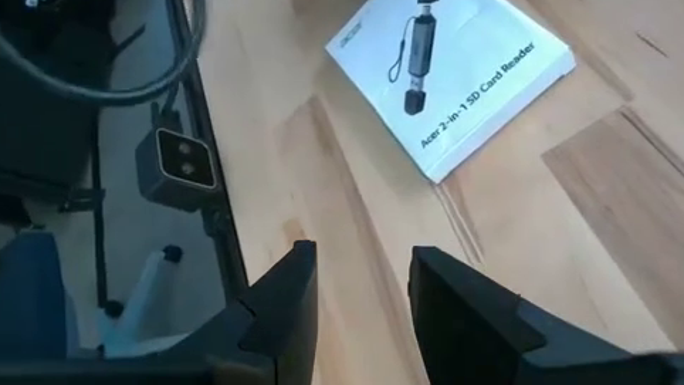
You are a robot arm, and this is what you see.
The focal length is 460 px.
| farther from camera (the spot at <308, 41> vs the spot at <558, 229>) | The spot at <308, 41>. |
| camera-to-spot at <230, 46> distance | 37.4 cm. |
| distance camera to the spot at <253, 0> | 37.3 cm. |
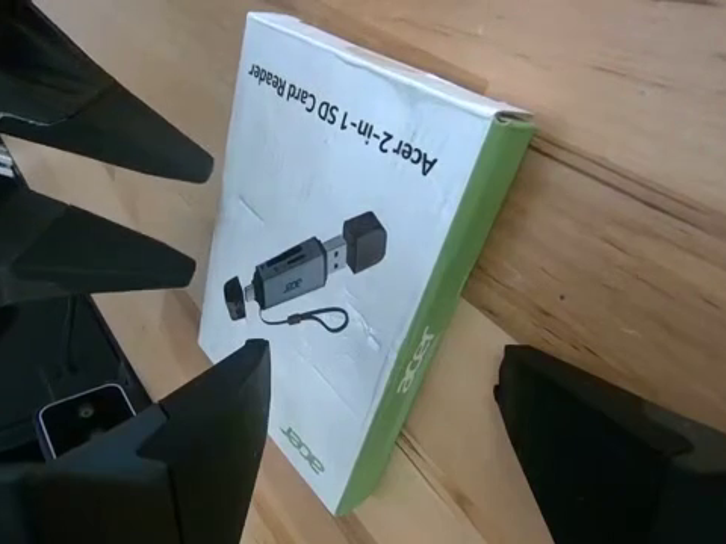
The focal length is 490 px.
| farther from camera (the spot at <698, 429> vs the spot at <457, 121>) | The spot at <457, 121>. |
| camera-to-spot at <368, 245> distance | 11.1 cm. |
| distance camera to the spot at <229, 377> | 8.4 cm. |
